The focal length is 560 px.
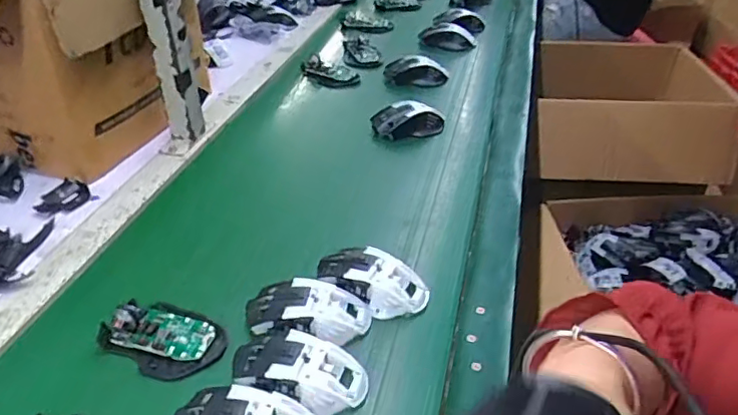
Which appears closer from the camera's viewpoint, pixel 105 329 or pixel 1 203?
pixel 105 329

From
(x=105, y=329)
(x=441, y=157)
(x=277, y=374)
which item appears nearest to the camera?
(x=277, y=374)

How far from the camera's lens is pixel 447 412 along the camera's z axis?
18.78 inches

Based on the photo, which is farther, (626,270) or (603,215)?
(603,215)

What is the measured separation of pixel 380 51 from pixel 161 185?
21.70 inches

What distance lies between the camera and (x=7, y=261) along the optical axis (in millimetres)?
615

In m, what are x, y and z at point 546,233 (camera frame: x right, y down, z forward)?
(0.396, 0.057, 1.260)

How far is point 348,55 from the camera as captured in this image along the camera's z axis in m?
1.086

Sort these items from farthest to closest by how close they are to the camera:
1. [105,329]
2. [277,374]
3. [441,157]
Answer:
[441,157], [105,329], [277,374]

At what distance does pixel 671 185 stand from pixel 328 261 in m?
1.001

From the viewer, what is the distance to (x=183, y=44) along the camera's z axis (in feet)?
2.477

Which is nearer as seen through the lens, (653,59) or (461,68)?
(461,68)

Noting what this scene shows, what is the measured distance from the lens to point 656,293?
0.377 metres

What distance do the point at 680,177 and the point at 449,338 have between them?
38.55 inches

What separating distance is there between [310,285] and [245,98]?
1.655 feet

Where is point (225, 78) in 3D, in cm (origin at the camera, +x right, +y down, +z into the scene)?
(-25.5, -22.8, 100.2)

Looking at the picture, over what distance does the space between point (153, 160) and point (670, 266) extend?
970 millimetres

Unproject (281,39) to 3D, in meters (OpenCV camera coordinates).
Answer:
(-0.180, -0.343, 1.156)

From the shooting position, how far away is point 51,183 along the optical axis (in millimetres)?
732

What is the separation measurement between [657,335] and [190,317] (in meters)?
0.401

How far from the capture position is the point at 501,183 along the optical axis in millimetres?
748

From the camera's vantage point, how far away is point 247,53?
3.591 ft

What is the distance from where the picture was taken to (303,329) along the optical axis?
1.689 ft
